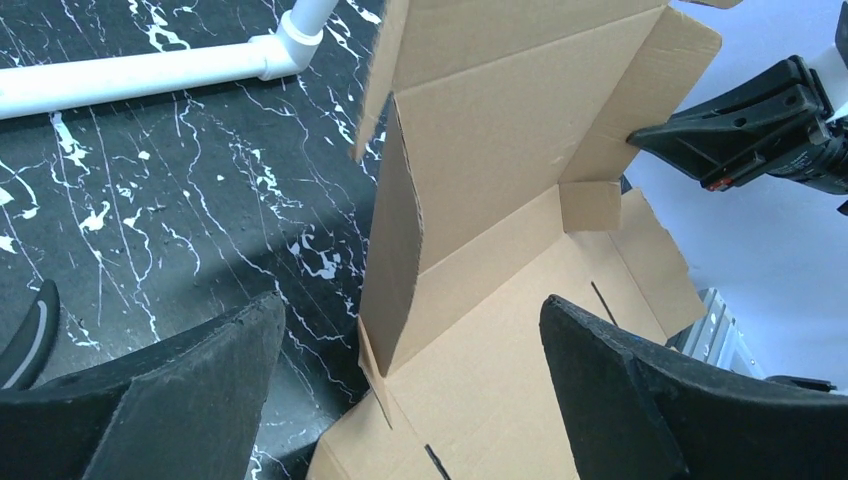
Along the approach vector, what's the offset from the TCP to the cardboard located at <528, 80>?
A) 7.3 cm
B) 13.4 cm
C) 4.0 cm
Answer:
B
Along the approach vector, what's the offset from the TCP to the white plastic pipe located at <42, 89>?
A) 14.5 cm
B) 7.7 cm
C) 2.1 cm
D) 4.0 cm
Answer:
A
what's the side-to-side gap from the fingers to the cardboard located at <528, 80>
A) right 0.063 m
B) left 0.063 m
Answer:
A
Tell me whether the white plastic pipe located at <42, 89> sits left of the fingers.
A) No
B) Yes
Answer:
B
